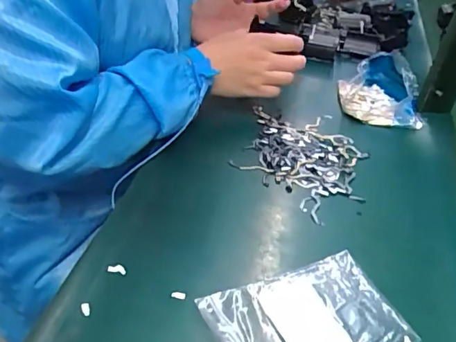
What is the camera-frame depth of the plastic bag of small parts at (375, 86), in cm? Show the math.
Edges: (337, 90), (418, 90)
True span parallel to the image plane ≈ 11.3 cm
Apparent span = 418 - 337 = 81 px
Focal length ≈ 470 px
Distance = focal length * true span / apparent span = 470 * 11.3 / 81 = 65.6 cm
